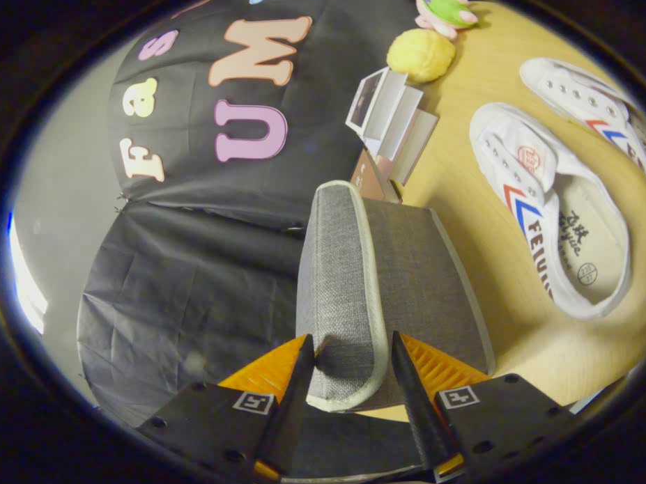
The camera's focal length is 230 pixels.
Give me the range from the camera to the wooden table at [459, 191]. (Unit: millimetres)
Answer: approx. 261 mm
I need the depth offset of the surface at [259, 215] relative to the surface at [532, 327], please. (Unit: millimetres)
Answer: approx. 950 mm
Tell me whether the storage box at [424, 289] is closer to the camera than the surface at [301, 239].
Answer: yes
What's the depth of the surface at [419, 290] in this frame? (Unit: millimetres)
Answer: approx. 192 mm
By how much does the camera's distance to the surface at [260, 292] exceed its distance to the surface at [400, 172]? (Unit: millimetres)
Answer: approx. 524 mm
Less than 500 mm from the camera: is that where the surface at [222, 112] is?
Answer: no
